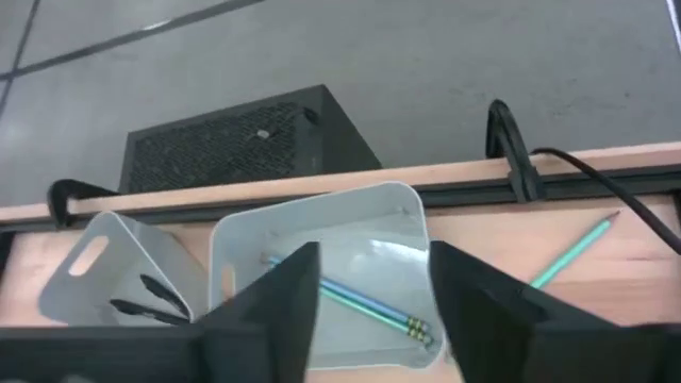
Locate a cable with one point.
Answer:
(596, 169)

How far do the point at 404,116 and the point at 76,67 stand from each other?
2268 mm

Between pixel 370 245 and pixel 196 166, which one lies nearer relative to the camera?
pixel 370 245

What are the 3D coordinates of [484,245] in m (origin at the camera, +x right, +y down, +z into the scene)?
(0.129, 0.047, 0.309)

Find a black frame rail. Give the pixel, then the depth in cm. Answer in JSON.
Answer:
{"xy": [468, 195], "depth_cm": 30.7}

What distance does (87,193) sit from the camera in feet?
1.74

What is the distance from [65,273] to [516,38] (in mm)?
1386

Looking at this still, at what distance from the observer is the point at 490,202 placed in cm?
30.8

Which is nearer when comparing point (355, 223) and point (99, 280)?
point (355, 223)

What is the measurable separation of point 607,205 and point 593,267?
5.3 centimetres

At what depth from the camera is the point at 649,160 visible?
272 millimetres

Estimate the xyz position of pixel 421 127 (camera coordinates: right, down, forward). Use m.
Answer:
(0.288, -0.234, 1.231)

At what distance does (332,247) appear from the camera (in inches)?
14.16

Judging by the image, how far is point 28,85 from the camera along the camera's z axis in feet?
7.87

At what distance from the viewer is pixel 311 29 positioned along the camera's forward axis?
1562mm

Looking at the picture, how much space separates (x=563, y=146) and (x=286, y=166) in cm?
86.7

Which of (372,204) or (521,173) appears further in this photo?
(372,204)

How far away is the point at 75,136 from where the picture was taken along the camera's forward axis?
203.1 cm

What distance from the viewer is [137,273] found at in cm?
43.8
